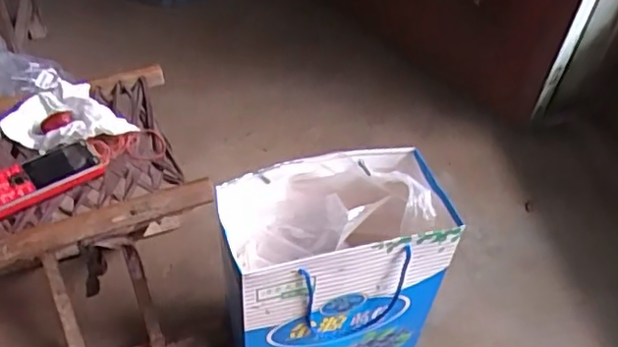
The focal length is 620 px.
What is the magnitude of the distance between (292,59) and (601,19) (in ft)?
2.253

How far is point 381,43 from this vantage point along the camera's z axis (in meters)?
1.366

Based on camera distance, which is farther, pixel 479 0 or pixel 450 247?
pixel 479 0

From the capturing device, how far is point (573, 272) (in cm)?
96.4

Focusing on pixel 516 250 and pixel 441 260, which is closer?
pixel 441 260

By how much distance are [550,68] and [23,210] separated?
82.6 centimetres

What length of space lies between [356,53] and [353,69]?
5.6 cm

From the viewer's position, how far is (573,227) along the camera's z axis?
3.339 ft

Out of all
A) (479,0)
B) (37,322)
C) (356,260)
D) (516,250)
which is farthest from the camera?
(479,0)

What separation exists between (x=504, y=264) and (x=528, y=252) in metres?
0.044

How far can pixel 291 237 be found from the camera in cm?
63.5

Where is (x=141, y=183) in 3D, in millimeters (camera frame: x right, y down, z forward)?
(-177, 10, 645)

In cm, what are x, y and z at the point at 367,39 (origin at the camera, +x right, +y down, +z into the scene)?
(13.1, -30.1, 140.8)

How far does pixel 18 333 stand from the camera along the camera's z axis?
842mm

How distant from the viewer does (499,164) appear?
43.20 inches

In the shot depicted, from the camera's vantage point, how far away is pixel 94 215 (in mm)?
596

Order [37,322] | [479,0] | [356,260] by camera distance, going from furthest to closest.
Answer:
[479,0]
[37,322]
[356,260]

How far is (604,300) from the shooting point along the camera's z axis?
93.3 centimetres

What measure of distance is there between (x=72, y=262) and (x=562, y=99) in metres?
0.868

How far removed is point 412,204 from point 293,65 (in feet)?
2.698

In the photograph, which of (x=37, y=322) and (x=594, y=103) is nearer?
(x=37, y=322)

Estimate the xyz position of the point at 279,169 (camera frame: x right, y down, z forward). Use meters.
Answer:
(-0.034, -0.004, 0.694)

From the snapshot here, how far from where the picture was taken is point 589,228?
3.324ft
